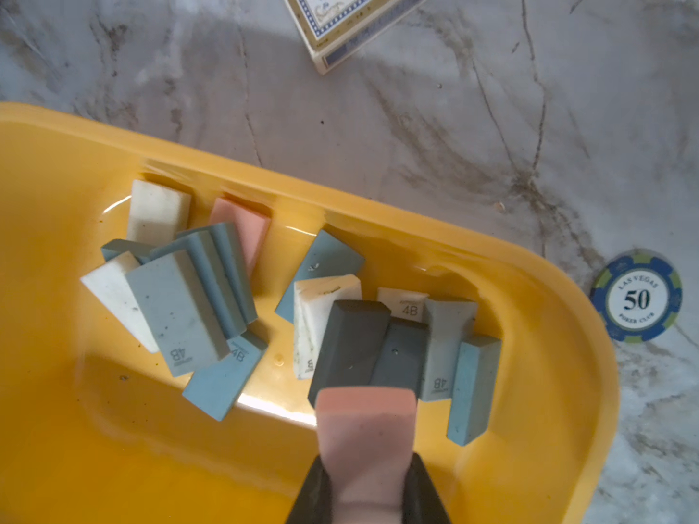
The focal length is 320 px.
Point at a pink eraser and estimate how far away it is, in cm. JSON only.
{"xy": [366, 417], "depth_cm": 8.0}
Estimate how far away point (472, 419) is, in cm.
14.6
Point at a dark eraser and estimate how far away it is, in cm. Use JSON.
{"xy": [360, 319], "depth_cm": 12.6}
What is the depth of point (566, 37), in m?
0.14
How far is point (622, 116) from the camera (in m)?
0.14
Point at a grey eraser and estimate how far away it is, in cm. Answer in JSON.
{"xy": [164, 283], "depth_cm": 12.6}
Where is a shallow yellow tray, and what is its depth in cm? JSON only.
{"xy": [74, 473], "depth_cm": 15.8}
